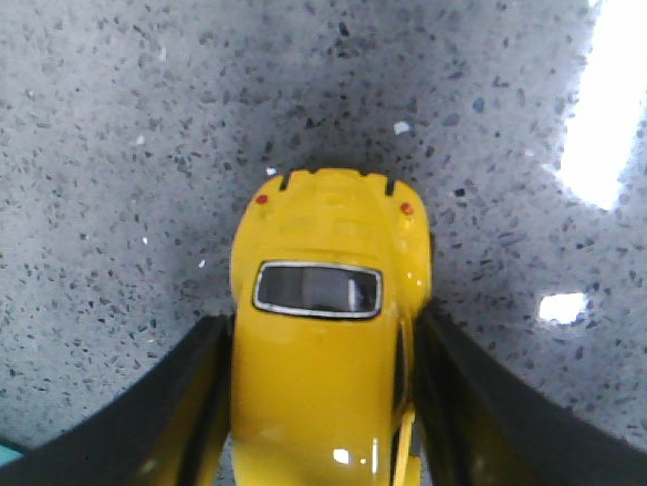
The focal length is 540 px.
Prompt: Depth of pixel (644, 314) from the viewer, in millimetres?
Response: It's about 127 mm away.

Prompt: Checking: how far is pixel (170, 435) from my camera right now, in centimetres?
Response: I'd say 7.8 cm.

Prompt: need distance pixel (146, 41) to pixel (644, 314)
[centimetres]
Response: Around 13.8 cm, point to point.

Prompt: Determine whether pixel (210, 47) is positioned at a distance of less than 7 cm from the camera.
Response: no

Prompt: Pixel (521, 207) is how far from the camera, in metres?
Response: Its depth is about 0.127 m.

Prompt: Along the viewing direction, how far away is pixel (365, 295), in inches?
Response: Approximately 4.1 in.

